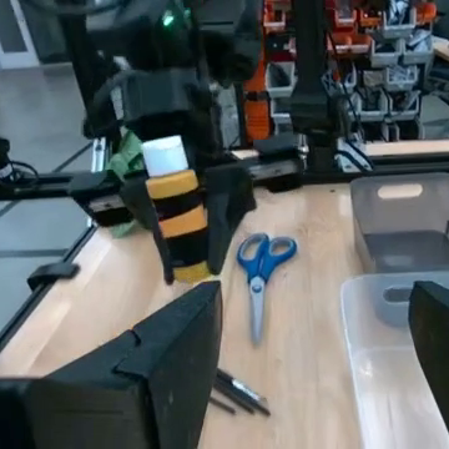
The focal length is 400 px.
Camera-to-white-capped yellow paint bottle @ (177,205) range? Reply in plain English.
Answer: The camera's distance to the white-capped yellow paint bottle @ (177,205) comes out to 0.27 metres.
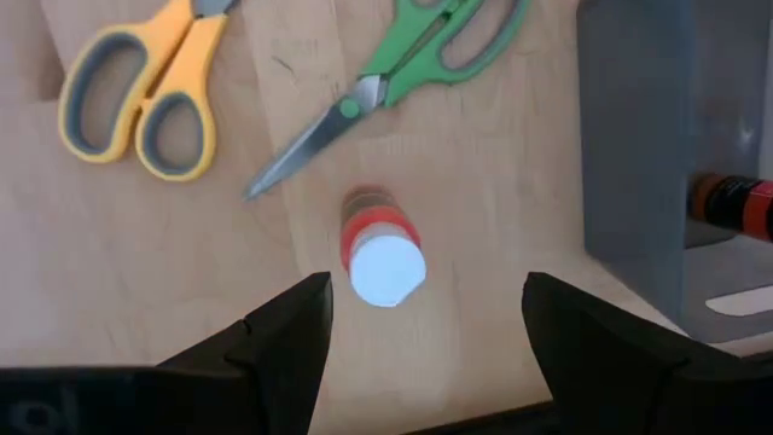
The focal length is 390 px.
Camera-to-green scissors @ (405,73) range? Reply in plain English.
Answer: The camera's distance to the green scissors @ (405,73) comes out to 0.20 metres.
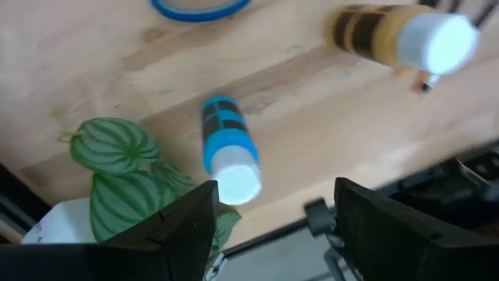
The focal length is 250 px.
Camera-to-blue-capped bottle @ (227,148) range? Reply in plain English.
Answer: The camera's distance to the blue-capped bottle @ (227,148) comes out to 0.14 metres.
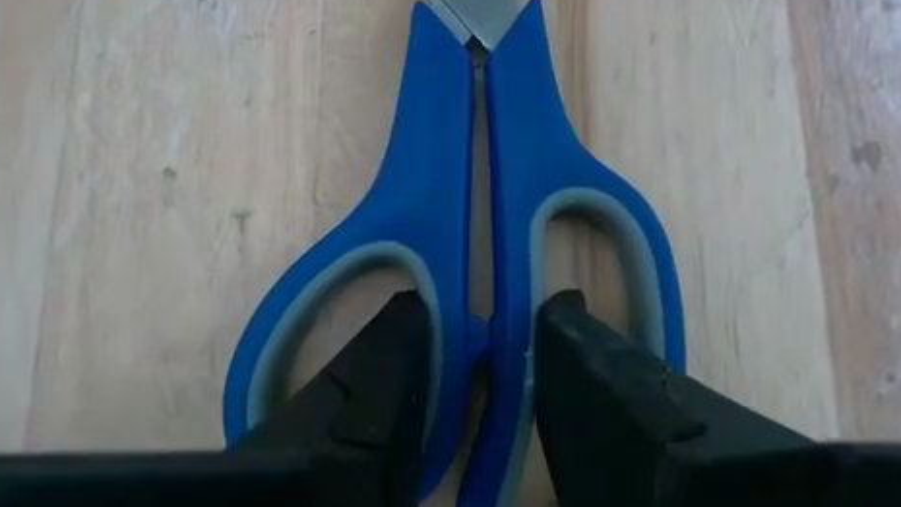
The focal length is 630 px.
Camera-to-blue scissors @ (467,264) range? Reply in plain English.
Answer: The camera's distance to the blue scissors @ (467,264) comes out to 0.09 metres.
